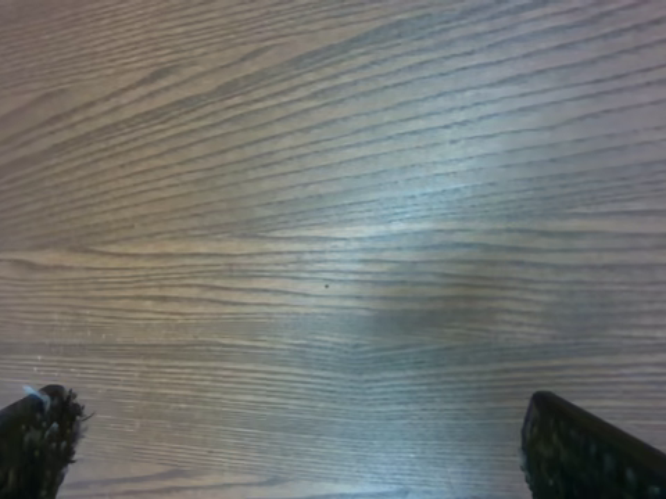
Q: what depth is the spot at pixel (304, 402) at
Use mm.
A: 290 mm.
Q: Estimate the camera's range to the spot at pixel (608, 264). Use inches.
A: 9.7 in.
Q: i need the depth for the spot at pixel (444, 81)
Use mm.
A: 262 mm.
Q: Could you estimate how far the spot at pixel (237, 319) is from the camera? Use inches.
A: 11.7 in.
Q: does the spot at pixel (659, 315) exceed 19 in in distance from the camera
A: No.
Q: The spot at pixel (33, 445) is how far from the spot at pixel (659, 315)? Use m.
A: 0.279 m.
